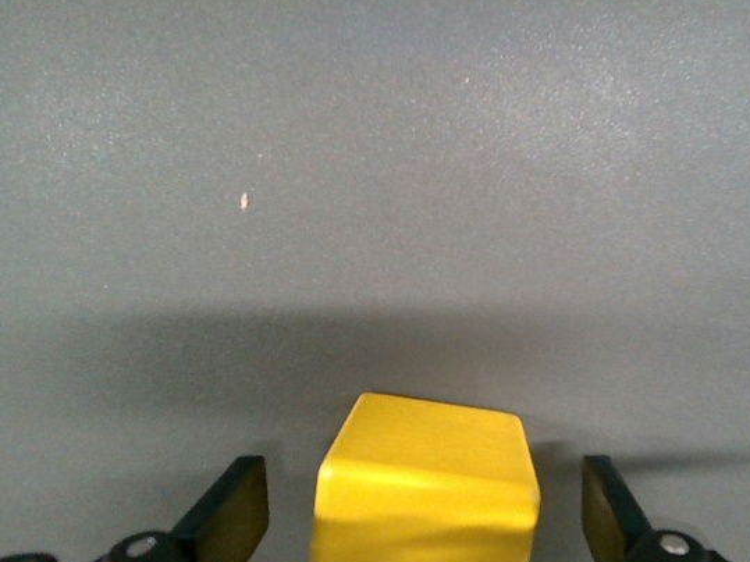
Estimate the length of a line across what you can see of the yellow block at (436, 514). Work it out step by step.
Physical size ≈ 4.6 cm
Edges: (316, 502), (535, 525)
Apparent size = sqrt((535 - 316)^2 + (525 - 502)^2) = 220 px
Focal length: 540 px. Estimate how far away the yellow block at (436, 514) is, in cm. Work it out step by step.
Depth = focal length * physical size / apparent size = 540 * 4.6 / 220 = 11.3 cm
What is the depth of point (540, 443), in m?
0.163
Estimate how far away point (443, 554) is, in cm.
11.3
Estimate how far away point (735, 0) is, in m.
0.149
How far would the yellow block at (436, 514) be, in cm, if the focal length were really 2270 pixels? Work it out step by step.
Depth = focal length * physical size / apparent size = 2270 * 4.6 / 220 = 47.5 cm
